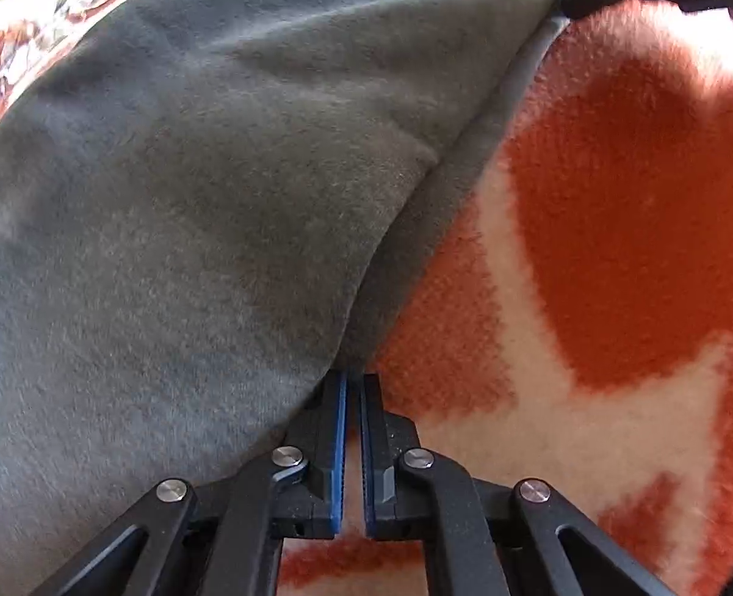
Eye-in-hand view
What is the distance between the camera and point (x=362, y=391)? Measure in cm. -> 10.9 centimetres.
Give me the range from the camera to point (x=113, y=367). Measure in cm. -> 11.0 centimetres.
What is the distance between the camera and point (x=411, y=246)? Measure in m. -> 0.127 metres.
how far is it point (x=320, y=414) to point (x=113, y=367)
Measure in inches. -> 3.1 inches.
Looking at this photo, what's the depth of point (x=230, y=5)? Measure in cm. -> 13.2 centimetres.
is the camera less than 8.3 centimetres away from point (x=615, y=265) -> No.
